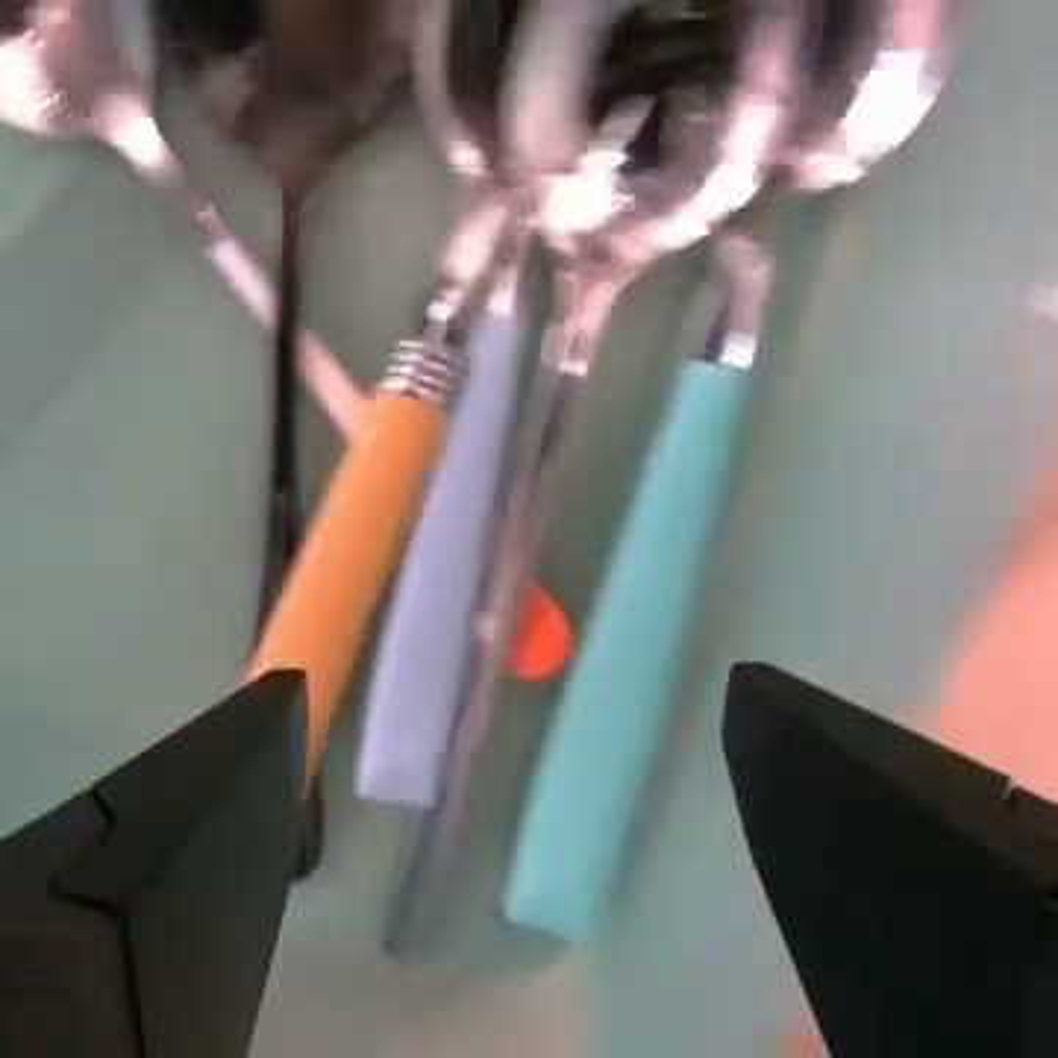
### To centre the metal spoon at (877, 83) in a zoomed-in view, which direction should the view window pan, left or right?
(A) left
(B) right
(B)

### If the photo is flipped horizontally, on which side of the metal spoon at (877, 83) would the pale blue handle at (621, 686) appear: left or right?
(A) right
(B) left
(A)

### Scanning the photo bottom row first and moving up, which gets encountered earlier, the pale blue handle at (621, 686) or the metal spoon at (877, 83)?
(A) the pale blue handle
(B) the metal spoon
(A)

